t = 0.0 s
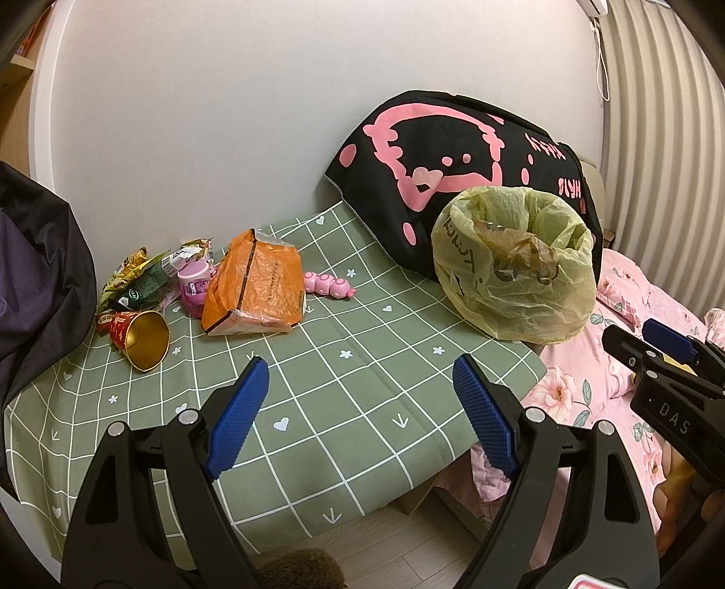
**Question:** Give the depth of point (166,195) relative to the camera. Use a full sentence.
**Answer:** Seen from the camera, point (166,195) lies at a depth of 0.324 meters.

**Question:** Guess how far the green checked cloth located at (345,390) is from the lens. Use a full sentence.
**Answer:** From the viewpoint of this photo, the green checked cloth located at (345,390) is 0.233 meters away.

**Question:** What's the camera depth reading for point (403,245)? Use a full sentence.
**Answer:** Measured from the camera, point (403,245) is 0.373 meters away.

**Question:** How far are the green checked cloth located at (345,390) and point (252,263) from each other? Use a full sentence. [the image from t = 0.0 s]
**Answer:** The real-world distance between the green checked cloth located at (345,390) and point (252,263) is approximately 0.178 meters.

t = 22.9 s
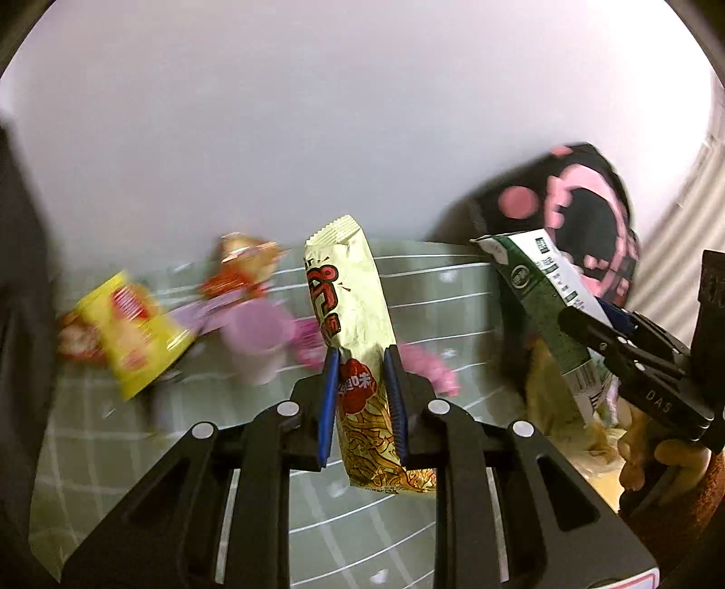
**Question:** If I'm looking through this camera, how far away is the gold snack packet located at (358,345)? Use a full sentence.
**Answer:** In this image, the depth of the gold snack packet located at (358,345) is roughly 0.119 meters.

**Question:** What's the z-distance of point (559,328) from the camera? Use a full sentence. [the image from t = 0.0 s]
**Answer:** The camera is separated from point (559,328) by 0.257 meters.

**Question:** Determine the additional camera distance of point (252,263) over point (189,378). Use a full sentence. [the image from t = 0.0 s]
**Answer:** The range offset of point (252,263) beyond point (189,378) is 0.074 meters.

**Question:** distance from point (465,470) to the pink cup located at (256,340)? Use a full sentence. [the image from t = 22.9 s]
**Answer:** Point (465,470) and the pink cup located at (256,340) are 0.163 meters apart.

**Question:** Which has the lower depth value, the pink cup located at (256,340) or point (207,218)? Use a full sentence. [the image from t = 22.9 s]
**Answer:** Between the pink cup located at (256,340) and point (207,218), the lens is nearest to the pink cup located at (256,340).

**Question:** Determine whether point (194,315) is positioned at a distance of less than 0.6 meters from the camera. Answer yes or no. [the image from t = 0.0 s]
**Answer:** yes

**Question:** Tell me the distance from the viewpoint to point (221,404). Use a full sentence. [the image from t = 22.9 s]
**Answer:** The z-distance from the camera to point (221,404) is 0.193 meters.

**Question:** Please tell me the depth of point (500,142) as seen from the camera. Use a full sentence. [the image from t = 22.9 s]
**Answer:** Point (500,142) appears at a camera distance of 0.226 meters.

